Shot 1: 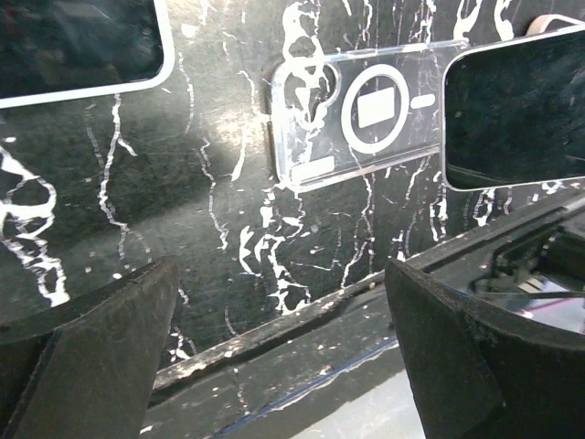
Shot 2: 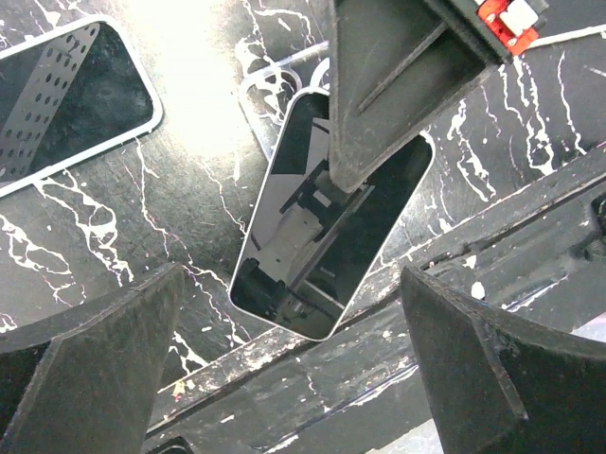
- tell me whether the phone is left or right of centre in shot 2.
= left
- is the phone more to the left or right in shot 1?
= right
